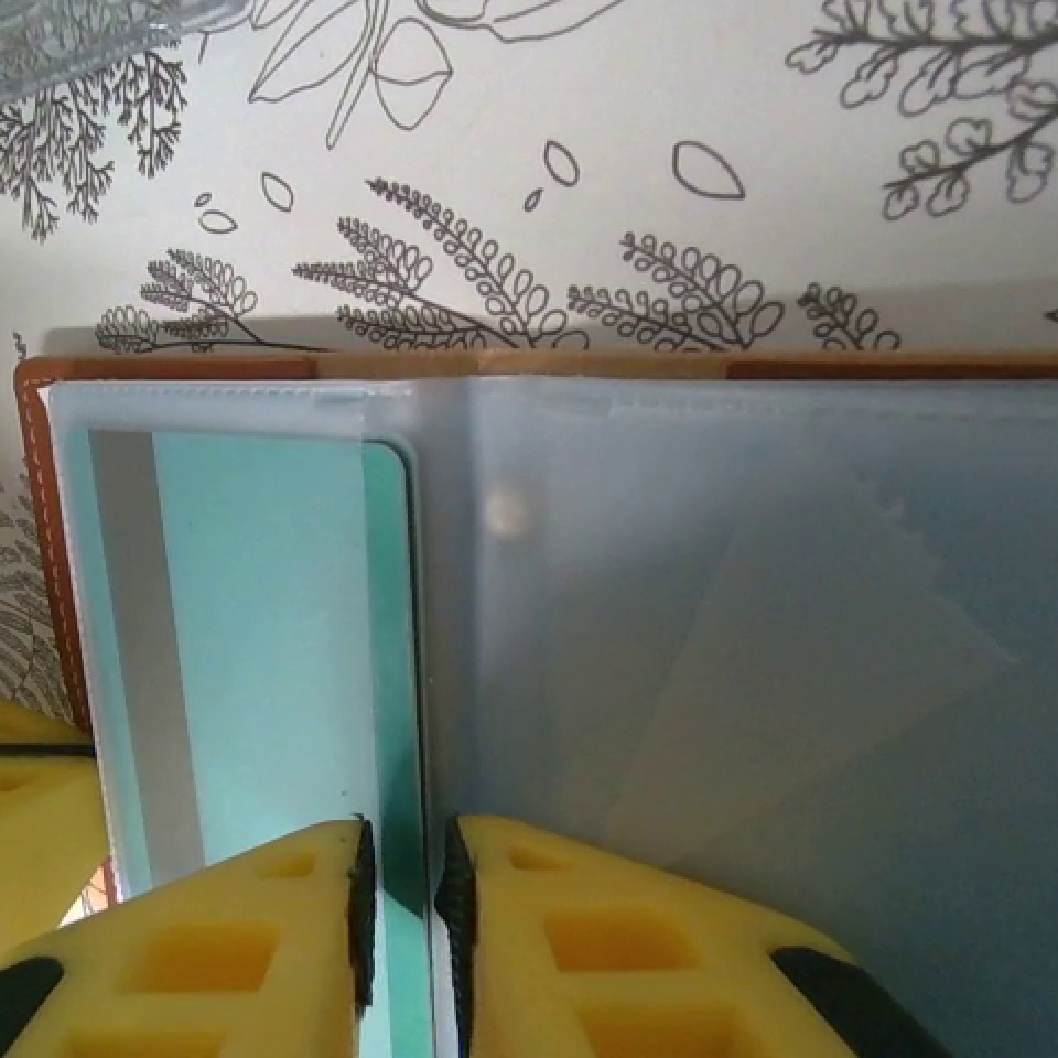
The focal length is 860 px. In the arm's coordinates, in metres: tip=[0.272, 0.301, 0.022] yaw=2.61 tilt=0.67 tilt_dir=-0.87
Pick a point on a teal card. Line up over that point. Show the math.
Teal card: pixel (270, 664)
Going straight down, the gripper lands at: (414, 855)
Offset right in the image ≈ -0.020 m
Offset up in the image ≈ 0.017 m
Image right, in the arm's axes = (cos(yaw), sin(yaw)) = (cos(2.61), sin(2.61)) = (-0.862, 0.507)
Image up, in the arm's axes = (-sin(yaw), cos(yaw)) = (-0.507, -0.862)
Move = offset right * image right + offset up * image up = -0.020 * (-0.862, 0.507) + 0.017 * (-0.507, -0.862) = (0.009, -0.025) m
Goal = tip + move = (0.272, 0.301) + (0.009, -0.025) = (0.281, 0.276) m
Length of the move = sqrt(0.009^2 + (-0.025)^2) = 0.027 m
Lined up already (within 0.02 m)? 0.027 >= 0.02, so no
